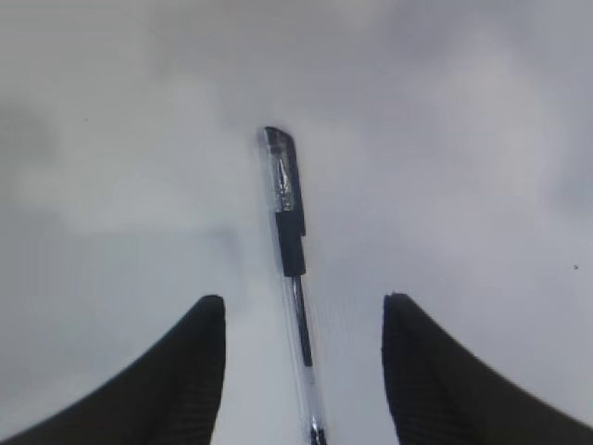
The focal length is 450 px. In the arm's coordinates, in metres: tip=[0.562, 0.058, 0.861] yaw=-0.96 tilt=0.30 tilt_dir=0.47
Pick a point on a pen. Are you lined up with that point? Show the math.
Pen: at (288, 241)
Where the gripper would land: (294, 266)
Offset right in the picture ≈ -0.002 m
Offset up in the picture ≈ 0.011 m
Picture right, in the arm's axes = (cos(yaw), sin(yaw)) = (cos(-0.96), sin(-0.96)) = (0.574, -0.819)
Picture up, in the arm's axes = (-sin(yaw), cos(yaw)) = (0.819, 0.574)
Move = offset right × picture right + offset up × picture up = -0.002 × (0.574, -0.819) + 0.011 × (0.819, 0.574) = (0.008, 0.008) m
Goal = tip + move = (0.562, 0.058) + (0.008, 0.008) = (0.570, 0.066) m
Distance to move = √(0.008² + 0.008²) = 0.011 m
Lined up (within 0.02 m)? 0.011 < 0.02, so yes
